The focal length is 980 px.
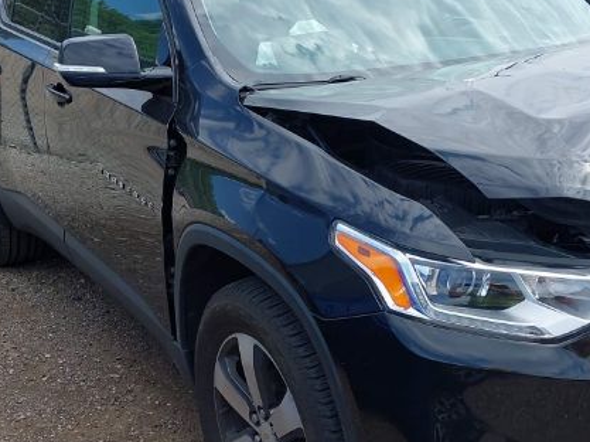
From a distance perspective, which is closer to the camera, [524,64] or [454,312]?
[454,312]

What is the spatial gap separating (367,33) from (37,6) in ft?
5.73

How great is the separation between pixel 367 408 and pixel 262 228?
0.55m

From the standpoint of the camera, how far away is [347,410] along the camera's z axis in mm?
2264

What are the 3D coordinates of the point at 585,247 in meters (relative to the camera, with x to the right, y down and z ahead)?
(0.66, 0.06, 2.18)

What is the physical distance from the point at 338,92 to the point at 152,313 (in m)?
1.13

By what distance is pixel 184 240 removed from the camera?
2900 mm

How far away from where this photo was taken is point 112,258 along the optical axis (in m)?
3.69

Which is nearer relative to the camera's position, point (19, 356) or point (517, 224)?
point (517, 224)

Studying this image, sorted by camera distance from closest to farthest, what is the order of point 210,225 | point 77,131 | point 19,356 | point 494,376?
1. point 494,376
2. point 210,225
3. point 77,131
4. point 19,356

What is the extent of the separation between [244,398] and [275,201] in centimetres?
61

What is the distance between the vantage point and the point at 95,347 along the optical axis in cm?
441

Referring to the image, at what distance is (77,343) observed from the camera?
14.7ft

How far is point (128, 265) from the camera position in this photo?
354cm

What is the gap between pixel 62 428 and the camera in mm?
3761

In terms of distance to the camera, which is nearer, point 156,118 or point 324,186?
point 324,186

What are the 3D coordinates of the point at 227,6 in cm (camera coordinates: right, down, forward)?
(-21, -67, 312)

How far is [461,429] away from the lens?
6.82 feet

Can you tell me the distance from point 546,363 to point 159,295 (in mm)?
1590

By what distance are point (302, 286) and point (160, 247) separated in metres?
0.93

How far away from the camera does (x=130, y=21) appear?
340 cm

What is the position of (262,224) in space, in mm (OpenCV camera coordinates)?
(-81, 9, 2499)

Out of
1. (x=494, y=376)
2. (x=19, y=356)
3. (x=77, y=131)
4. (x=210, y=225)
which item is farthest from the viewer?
(x=19, y=356)
